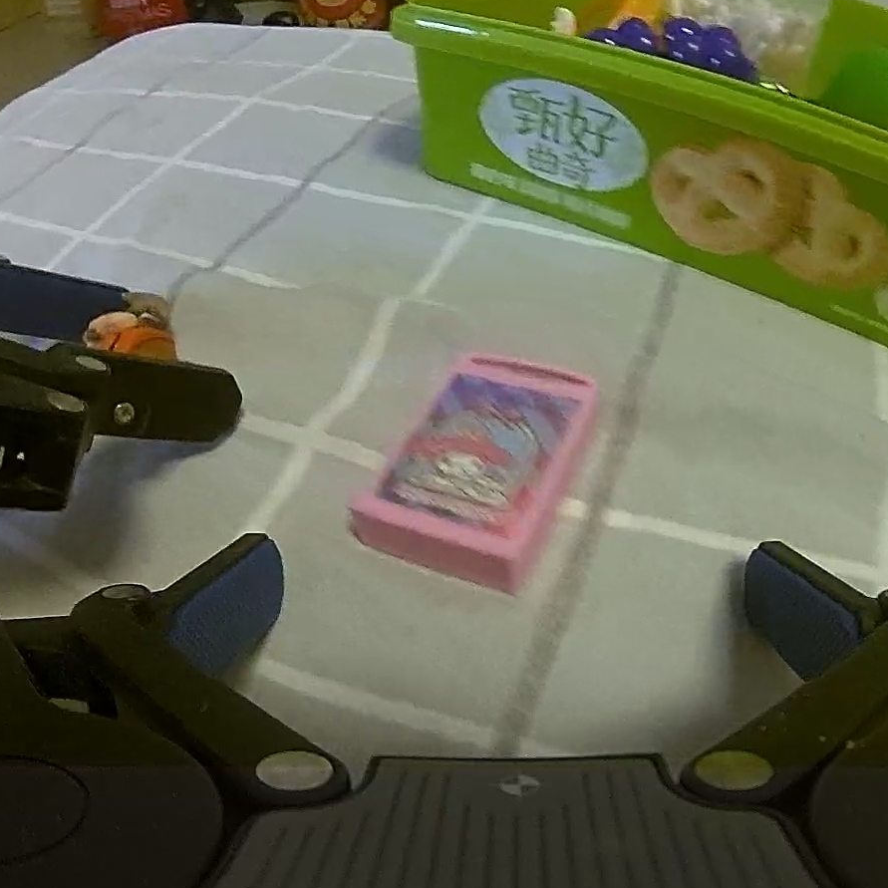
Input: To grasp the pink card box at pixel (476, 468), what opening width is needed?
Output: Roughly 3.7cm
